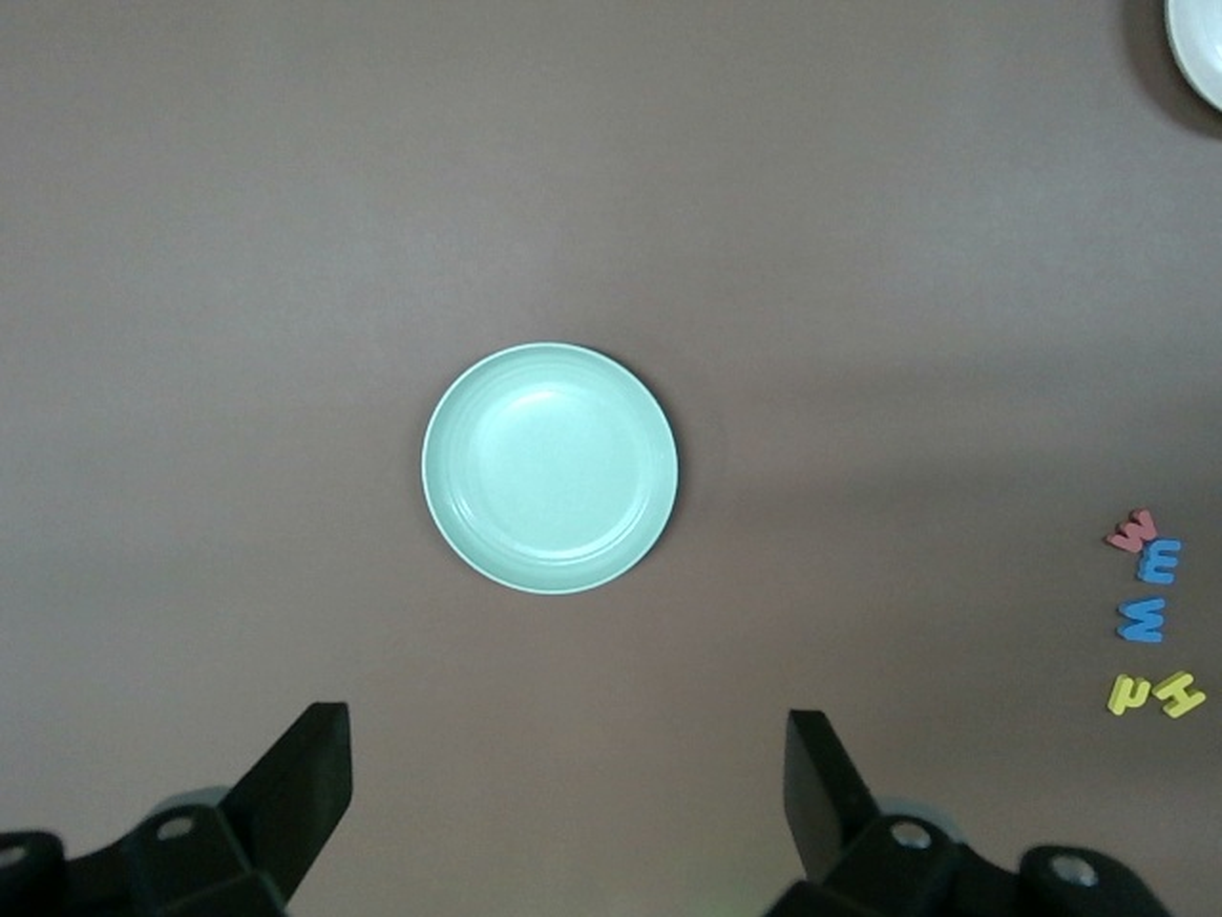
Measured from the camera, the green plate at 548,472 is 59.8 cm away.
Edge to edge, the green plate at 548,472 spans 20.0 cm.
